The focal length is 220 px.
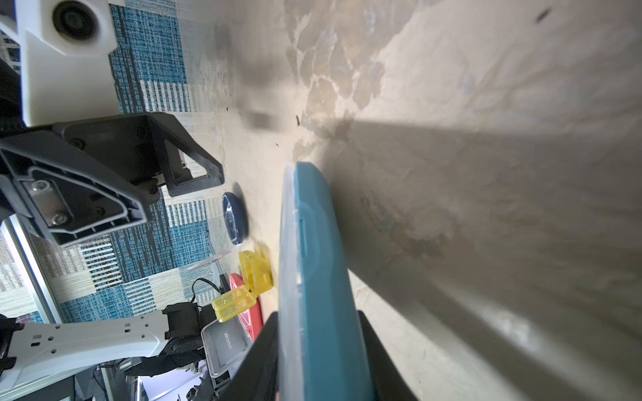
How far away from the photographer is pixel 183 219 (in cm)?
72.8

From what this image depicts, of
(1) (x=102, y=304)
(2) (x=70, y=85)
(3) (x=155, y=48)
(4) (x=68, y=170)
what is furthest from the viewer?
(1) (x=102, y=304)

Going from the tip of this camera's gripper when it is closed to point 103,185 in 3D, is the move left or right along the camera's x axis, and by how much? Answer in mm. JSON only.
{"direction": "left", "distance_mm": 122}

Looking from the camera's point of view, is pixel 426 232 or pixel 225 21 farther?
pixel 225 21

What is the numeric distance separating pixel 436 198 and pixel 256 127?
7.33 inches

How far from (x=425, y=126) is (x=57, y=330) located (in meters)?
0.587

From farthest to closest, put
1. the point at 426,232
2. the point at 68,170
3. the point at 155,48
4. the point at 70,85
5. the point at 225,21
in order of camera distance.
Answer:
1. the point at 155,48
2. the point at 225,21
3. the point at 70,85
4. the point at 68,170
5. the point at 426,232

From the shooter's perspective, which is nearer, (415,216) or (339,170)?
(415,216)

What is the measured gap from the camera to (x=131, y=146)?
17.9cm

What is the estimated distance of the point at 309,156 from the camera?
15.3 cm

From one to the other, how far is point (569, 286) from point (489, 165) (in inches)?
1.42

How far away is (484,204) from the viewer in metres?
0.073

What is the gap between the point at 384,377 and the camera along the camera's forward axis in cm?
6.3

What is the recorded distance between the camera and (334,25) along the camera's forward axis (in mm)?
115

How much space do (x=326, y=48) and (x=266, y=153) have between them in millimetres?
114

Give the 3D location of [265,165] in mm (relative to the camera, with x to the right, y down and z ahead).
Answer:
(-50, -30, 221)

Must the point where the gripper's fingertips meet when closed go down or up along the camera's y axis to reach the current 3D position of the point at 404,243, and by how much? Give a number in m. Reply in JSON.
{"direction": "up", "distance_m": 0.032}

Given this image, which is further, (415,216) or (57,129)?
(57,129)

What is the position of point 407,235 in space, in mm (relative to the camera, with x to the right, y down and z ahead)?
(40, 15, 100)

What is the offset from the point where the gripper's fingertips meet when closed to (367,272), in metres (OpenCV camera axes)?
(0.027, -0.012, 0.030)

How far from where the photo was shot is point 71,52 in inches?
5.36

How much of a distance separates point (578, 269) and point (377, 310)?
8.5 centimetres

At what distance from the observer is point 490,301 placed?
0.077 metres

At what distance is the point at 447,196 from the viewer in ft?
0.271

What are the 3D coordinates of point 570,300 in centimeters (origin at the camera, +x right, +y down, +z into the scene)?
(6.8, 2.6, 6.1)

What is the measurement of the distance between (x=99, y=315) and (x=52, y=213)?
79.7cm

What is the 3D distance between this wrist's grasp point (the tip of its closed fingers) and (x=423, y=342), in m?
0.049
